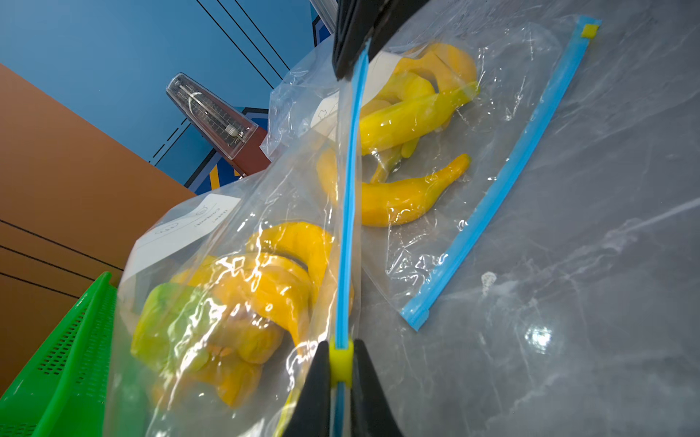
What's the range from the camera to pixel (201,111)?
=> About 0.416 meters from the camera.
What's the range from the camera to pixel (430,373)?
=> About 0.138 meters from the camera.
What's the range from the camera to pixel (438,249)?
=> About 0.175 meters from the camera.
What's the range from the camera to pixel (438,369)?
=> About 0.137 meters from the camera.
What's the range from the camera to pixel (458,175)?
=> About 0.193 meters from the camera.
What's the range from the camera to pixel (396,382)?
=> About 0.146 meters from the camera.
